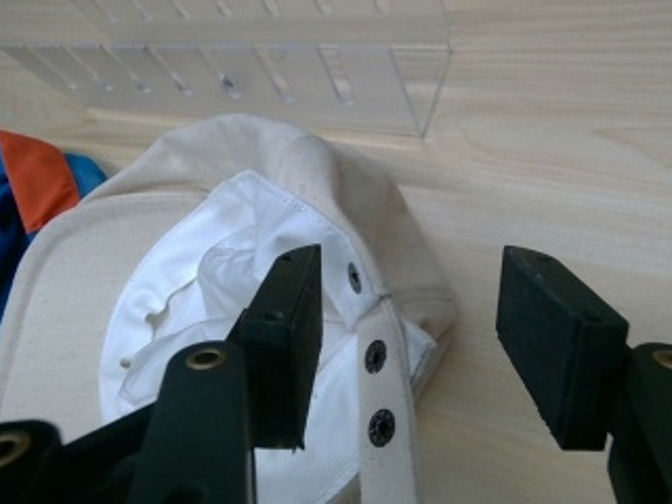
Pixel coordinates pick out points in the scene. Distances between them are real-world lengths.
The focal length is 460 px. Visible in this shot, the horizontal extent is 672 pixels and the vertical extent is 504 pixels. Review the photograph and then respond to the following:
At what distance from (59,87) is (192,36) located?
105 mm

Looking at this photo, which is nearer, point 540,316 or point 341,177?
point 540,316

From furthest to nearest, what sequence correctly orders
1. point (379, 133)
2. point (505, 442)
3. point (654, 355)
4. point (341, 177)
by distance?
point (379, 133) > point (505, 442) > point (341, 177) > point (654, 355)

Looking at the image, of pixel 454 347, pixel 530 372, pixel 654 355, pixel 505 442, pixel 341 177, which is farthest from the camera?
pixel 454 347

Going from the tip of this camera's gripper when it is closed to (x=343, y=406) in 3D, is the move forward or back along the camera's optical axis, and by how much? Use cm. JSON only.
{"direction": "forward", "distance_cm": 2.1}

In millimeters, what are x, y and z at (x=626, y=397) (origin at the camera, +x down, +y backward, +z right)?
(22, -65, 44)

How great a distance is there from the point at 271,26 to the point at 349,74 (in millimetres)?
122

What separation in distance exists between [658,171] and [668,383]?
18.2 cm

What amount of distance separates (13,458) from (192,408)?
0.020 metres

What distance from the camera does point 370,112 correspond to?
24.6cm

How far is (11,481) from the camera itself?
52 millimetres

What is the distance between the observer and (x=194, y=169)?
0.835 ft

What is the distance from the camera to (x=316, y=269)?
0.313ft

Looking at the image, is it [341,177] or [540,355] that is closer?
[540,355]

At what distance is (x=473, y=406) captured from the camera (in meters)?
0.196

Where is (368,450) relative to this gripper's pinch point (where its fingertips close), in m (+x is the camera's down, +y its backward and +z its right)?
(0.045, -0.006, -0.009)

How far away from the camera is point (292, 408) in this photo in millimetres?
76

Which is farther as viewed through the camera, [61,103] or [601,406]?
[61,103]

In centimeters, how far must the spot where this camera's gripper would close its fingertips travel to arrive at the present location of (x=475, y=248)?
12.1

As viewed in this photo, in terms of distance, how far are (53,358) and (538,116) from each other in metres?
0.295

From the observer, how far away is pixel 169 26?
34.6 centimetres

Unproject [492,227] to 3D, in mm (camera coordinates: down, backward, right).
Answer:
(-12, -221, 78)

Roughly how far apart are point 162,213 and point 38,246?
7.2 centimetres

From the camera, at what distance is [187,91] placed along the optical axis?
0.297 meters

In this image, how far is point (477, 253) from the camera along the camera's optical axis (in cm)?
21.9

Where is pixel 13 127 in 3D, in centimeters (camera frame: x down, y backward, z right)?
(-10.9, -41.9, -28.0)

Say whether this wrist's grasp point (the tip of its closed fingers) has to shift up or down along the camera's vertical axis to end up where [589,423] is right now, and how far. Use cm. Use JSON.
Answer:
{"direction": "down", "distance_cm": 2.2}
